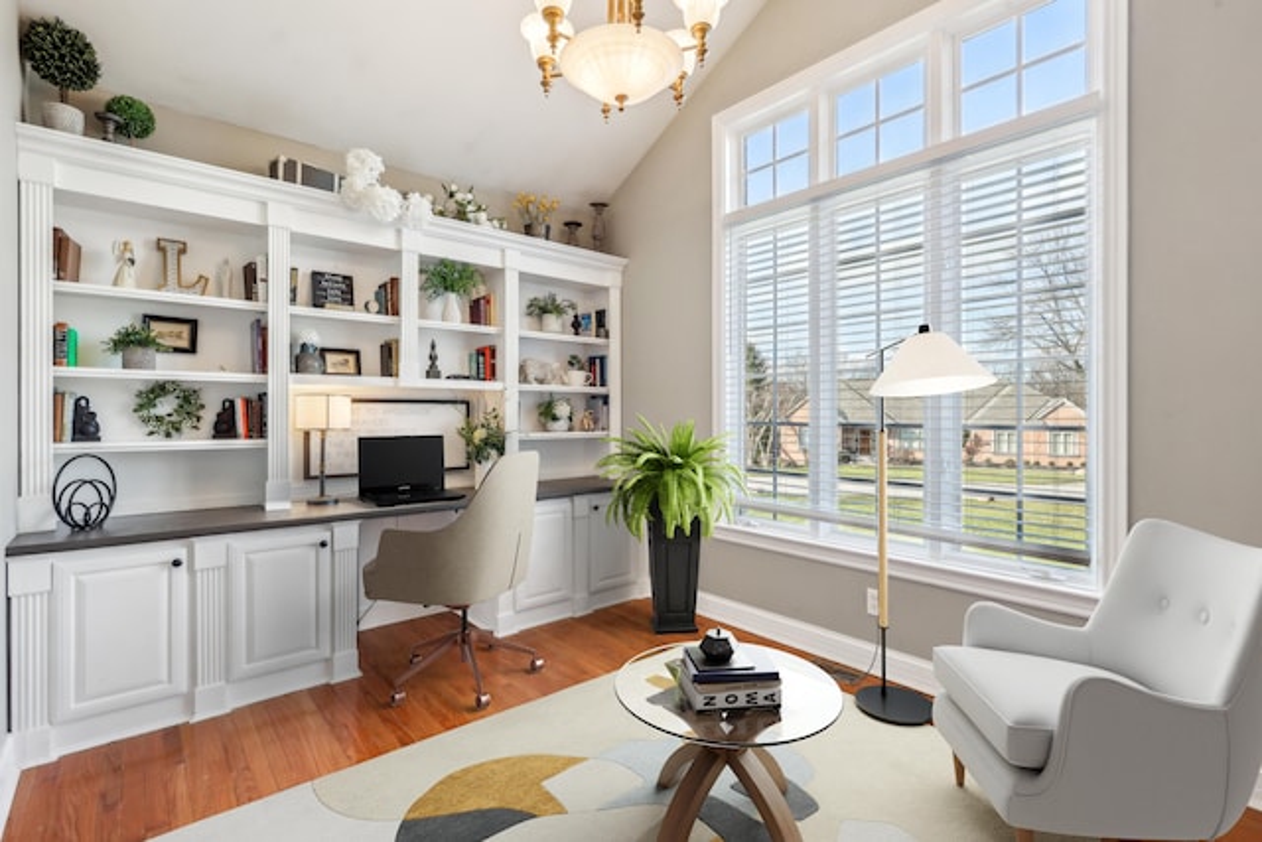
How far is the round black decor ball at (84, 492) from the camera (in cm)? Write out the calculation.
Opposite edges: (84, 453), (84, 531)
True span ≈ 34.1 cm
Span in the image = 531 - 453 = 78 px
Focal length ≈ 630 px
Depth = focal length · true span / span in the image = 630 · 34.1 / 78 = 275.4 cm
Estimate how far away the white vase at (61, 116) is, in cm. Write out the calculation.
Opposite edges: (42, 112), (85, 122)
True span ≈ 18.0 cm
Span in the image = √((85 - 42)² + (122 - 112)²) = 44 px
Depth = focal length · true span / span in the image = 630 · 18.0 / 44 = 257.7 cm
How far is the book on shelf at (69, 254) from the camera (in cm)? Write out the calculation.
Opposite edges: (61, 228), (61, 280)
True span ≈ 22.1 cm
Span in the image = 280 - 228 = 52 px
Depth = focal length · true span / span in the image = 630 · 22.1 / 52 = 267.8 cm
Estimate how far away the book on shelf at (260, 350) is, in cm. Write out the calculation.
Opposite edges: (259, 318), (259, 373)
True span ≈ 27.3 cm
Span in the image = 373 - 318 = 55 px
Depth = focal length · true span / span in the image = 630 · 27.3 / 55 = 312.7 cm
